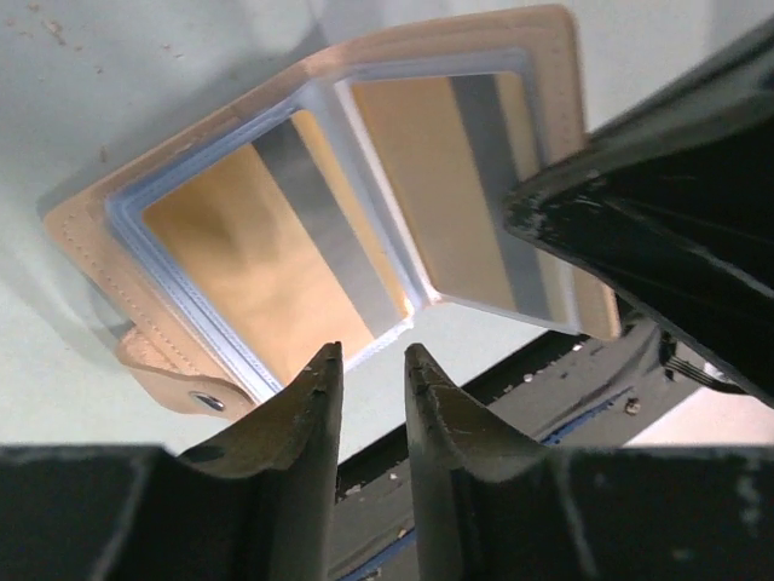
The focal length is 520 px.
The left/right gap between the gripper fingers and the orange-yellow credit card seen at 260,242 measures 1.3in left.
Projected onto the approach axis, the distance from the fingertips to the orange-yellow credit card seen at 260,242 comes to 1.2in.
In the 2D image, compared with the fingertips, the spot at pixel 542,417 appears lower.
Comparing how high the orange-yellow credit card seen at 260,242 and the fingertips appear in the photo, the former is higher.
